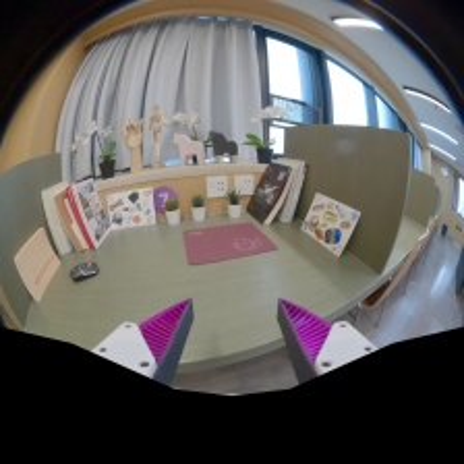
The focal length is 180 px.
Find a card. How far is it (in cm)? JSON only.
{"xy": [332, 222], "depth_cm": 52.3}
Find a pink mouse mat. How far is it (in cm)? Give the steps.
Location: (228, 243)
Edge pixels: (185, 248), (265, 237)
Apparent size = √((265 - 185)² + (248 - 237)²) = 81 px
Real size ≈ 25.8 cm
Depth = focal length × real size / apparent size = 180 × 25.8 / 81 = 57.3 cm
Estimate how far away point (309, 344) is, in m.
0.080
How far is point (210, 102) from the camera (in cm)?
86.3
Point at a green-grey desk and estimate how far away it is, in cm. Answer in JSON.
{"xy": [208, 291], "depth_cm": 37.8}
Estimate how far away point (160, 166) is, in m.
0.766
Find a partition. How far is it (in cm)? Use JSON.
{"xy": [342, 166], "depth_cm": 46.5}
